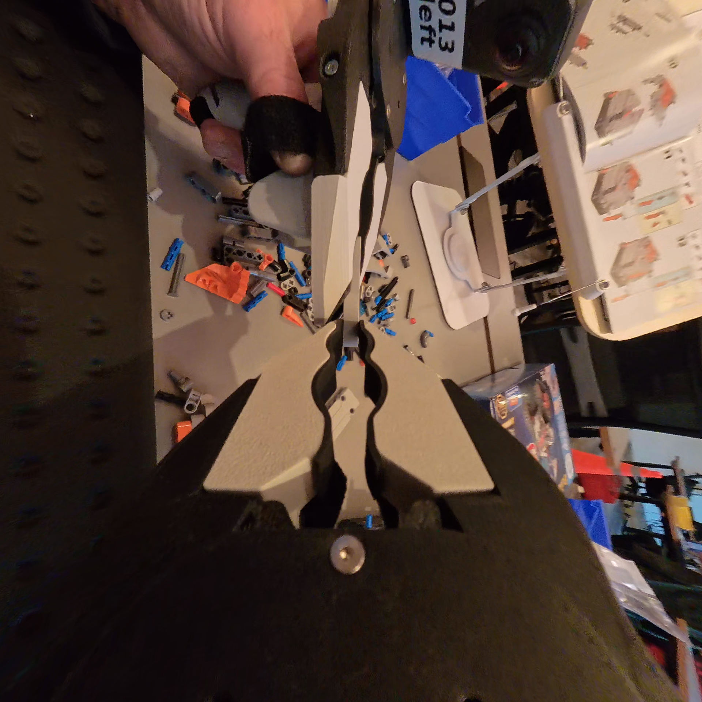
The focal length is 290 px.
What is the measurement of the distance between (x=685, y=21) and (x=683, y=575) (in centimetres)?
371.7

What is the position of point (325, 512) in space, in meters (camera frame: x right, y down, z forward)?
(-0.022, 0.135, 0.246)

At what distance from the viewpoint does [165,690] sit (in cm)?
3.7

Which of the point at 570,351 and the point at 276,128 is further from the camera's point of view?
the point at 570,351

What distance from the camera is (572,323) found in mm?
1153

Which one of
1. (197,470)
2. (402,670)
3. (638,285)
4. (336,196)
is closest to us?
(402,670)

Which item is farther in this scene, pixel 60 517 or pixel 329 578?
pixel 60 517

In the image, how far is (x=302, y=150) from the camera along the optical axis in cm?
13.0

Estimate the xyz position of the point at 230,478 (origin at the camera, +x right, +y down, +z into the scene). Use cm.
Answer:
(-2.7, 2.8, 6.5)

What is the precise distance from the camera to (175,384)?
19.2cm

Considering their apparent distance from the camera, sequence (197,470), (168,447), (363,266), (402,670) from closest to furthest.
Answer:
(402,670)
(197,470)
(363,266)
(168,447)

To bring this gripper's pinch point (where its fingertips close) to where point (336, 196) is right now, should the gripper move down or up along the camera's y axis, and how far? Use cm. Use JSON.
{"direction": "up", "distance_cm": 5.1}

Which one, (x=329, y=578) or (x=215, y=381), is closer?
(x=329, y=578)

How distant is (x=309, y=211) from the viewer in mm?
140

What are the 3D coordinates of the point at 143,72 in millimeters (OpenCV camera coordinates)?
(-144, -193, 205)

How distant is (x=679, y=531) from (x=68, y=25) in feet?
15.818

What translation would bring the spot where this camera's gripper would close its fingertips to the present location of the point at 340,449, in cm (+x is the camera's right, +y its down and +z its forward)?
(-1.1, 10.7, 12.1)

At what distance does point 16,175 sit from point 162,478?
18.1 centimetres

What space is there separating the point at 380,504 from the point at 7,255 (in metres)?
0.313

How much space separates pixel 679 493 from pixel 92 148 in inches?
212.47

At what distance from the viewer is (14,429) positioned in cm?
13.0

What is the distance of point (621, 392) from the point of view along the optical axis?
44.20 inches

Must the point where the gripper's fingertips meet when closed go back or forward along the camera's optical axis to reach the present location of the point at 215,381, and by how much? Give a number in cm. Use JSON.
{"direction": "forward", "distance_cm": 5.6}

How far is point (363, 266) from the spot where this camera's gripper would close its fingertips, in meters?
0.032

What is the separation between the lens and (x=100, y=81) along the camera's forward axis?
170mm

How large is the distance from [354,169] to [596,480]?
418.8 cm

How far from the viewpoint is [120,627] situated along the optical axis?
0.041 m
